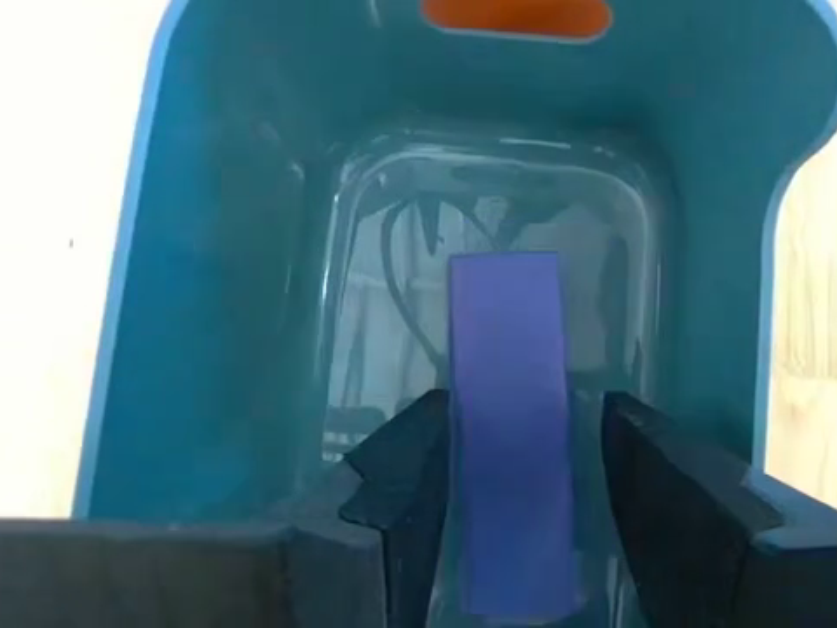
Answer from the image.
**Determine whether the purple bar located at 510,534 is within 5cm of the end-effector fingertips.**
Yep.

